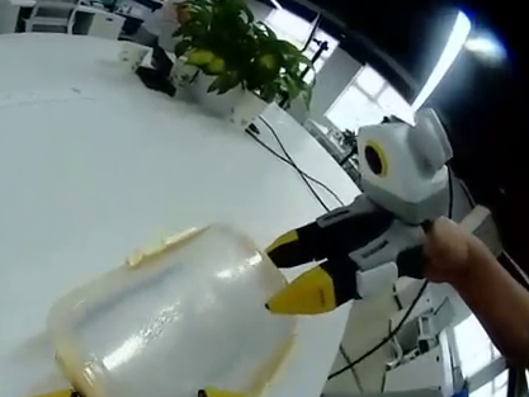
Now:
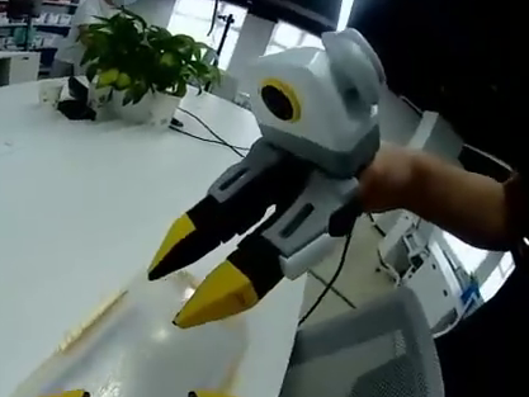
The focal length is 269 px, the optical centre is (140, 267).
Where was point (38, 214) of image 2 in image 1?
[91, 176]
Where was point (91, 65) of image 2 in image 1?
[183, 41]
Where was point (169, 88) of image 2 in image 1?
[257, 90]
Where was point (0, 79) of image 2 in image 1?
[78, 31]
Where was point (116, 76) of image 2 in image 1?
[210, 59]
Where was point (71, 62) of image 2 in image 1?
[158, 36]
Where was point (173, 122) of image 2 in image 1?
[250, 126]
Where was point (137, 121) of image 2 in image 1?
[216, 112]
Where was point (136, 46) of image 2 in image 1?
[240, 35]
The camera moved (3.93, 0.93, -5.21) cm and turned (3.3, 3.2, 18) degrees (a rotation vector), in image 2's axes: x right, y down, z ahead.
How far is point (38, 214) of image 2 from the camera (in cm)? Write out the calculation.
Match in image 1: (91, 176)
Lens distortion: too large to triangulate
Estimated depth ≈ 34.3 cm
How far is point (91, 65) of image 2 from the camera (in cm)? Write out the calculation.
Match in image 1: (183, 41)
Lens distortion: too large to triangulate
Estimated depth ≈ 59.7 cm
